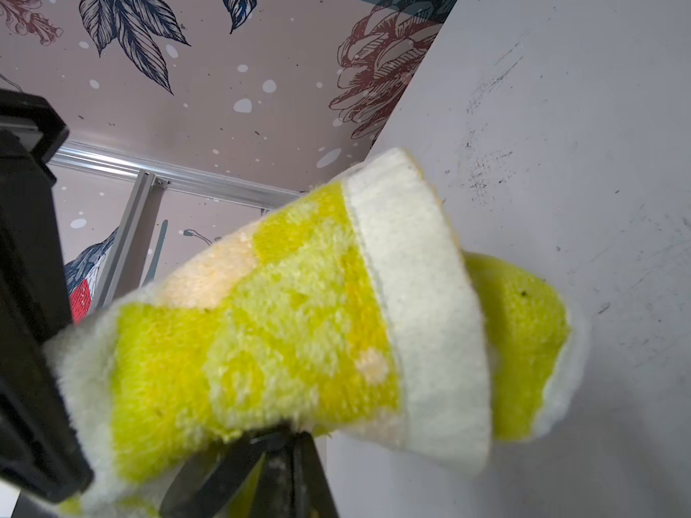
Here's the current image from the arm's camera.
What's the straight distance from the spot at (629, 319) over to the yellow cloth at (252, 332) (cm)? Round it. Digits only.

23

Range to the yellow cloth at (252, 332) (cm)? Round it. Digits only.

7

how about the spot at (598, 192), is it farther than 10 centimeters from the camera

yes

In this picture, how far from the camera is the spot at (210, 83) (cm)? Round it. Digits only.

53

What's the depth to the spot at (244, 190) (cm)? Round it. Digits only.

76

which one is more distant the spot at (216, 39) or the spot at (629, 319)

spot at (216, 39)

